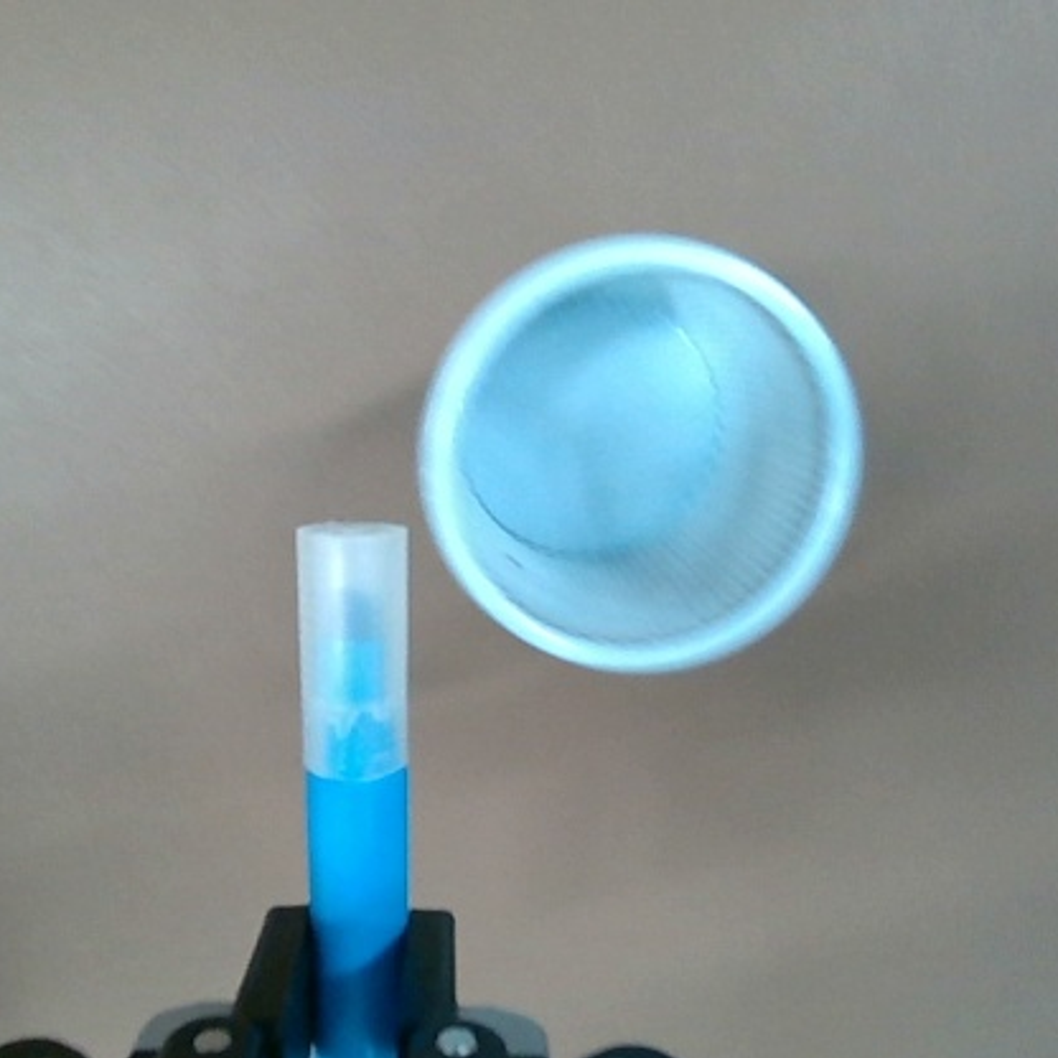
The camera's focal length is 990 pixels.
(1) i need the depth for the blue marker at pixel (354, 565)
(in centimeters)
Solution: Roughly 13.6 cm.
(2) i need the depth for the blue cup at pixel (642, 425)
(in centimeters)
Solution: Roughly 29.6 cm.
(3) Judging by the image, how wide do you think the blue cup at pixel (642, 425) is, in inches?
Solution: 3.6 in wide.
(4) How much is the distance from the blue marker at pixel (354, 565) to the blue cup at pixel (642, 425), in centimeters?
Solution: Roughly 18.3 cm.
